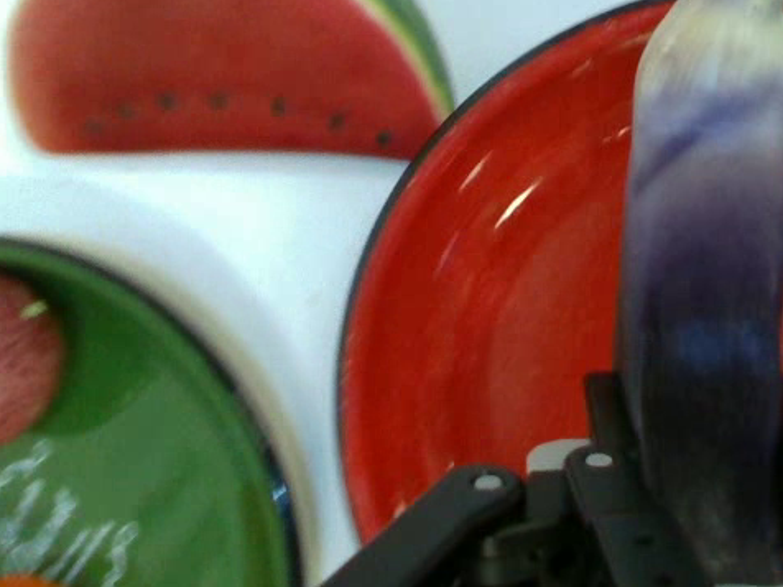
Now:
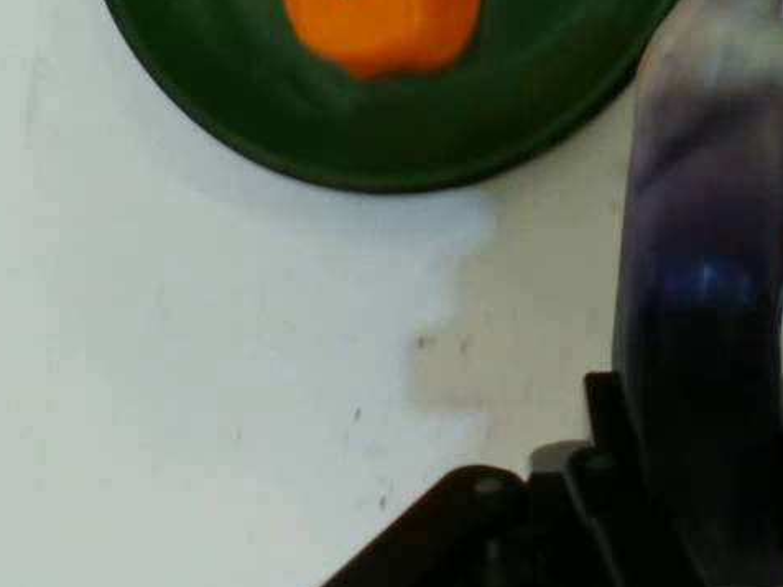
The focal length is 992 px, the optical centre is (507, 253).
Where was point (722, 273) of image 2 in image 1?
moved
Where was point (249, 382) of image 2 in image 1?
out of view
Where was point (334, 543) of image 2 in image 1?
out of view
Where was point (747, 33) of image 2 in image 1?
moved
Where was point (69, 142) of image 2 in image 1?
out of view
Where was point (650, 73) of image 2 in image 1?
moved
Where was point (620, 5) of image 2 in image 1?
out of view
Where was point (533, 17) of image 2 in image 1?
out of view
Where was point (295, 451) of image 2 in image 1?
out of view
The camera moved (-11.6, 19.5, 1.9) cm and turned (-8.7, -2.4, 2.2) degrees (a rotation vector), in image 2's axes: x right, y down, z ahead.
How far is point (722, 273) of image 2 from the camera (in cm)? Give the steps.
In image 1: it moved, so can't triangulate
Depth by eye ~ 14.9 cm
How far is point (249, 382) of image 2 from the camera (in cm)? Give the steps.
In image 1: out of view, so can't triangulate
Depth by eye ~ 40.2 cm
